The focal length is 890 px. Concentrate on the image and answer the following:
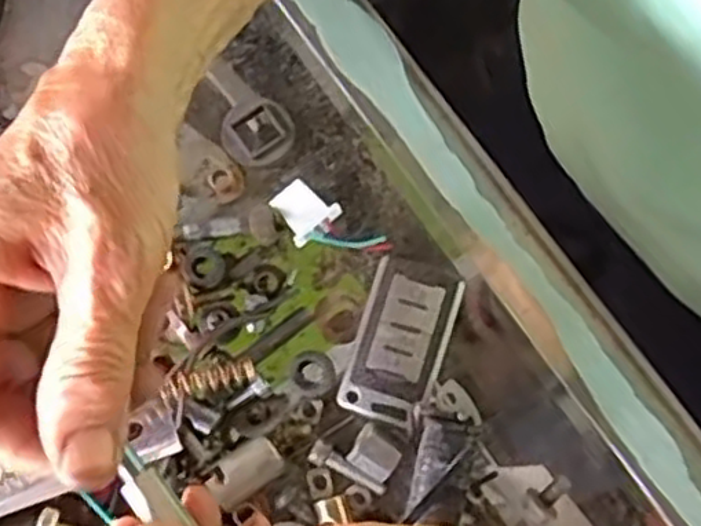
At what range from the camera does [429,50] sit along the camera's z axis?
51.72 inches

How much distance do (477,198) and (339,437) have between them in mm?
105

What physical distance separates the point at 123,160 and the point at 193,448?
0.11 metres

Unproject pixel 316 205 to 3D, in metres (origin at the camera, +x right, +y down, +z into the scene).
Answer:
(-0.013, -0.021, 0.327)

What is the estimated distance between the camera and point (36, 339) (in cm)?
26.2

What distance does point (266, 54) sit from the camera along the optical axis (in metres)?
0.35

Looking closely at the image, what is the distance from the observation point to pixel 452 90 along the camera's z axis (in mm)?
1316

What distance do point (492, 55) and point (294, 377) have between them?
1.09 meters

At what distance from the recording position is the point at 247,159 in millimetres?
337

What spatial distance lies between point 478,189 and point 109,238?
163 mm

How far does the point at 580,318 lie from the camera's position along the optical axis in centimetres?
33.4

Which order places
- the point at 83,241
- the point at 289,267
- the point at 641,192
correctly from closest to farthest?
1. the point at 83,241
2. the point at 289,267
3. the point at 641,192

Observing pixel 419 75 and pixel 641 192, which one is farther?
pixel 641 192

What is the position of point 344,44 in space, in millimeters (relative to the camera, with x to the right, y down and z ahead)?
(-2, -88, 358)

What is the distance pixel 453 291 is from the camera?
319 mm

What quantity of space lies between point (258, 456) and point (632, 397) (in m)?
0.14

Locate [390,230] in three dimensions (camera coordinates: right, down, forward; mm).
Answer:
(15, -12, 335)

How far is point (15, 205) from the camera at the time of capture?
8.97 inches

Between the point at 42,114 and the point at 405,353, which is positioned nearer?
the point at 42,114

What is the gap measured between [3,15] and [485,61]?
1.05 m

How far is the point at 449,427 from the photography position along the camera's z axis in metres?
0.30

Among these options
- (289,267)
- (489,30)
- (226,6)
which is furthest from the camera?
(489,30)

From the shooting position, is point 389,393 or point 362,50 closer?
point 389,393
